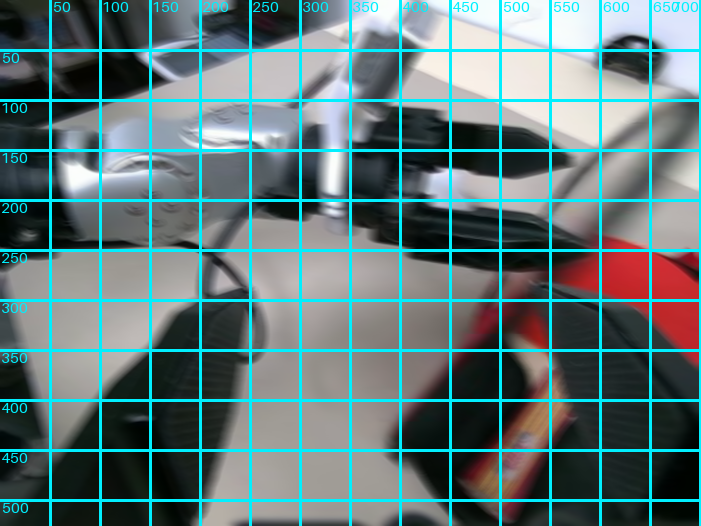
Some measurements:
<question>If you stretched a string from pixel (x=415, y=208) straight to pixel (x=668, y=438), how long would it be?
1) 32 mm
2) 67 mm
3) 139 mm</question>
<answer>3) 139 mm</answer>
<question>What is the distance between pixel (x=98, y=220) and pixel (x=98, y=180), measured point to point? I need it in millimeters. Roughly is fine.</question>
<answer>22 mm.</answer>
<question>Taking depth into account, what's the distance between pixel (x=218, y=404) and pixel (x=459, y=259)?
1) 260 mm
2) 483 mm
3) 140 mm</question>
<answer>3) 140 mm</answer>
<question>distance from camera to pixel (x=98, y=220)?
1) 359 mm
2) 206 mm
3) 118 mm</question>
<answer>2) 206 mm</answer>
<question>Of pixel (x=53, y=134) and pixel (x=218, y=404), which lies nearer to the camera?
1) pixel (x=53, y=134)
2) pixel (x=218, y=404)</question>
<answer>2) pixel (x=218, y=404)</answer>
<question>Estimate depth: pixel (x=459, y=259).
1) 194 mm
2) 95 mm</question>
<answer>1) 194 mm</answer>
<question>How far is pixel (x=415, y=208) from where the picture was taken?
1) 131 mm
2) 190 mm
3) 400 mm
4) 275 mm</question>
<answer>2) 190 mm</answer>
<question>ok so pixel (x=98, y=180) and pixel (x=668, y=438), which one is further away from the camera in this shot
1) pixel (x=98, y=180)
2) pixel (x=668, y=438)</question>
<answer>1) pixel (x=98, y=180)</answer>
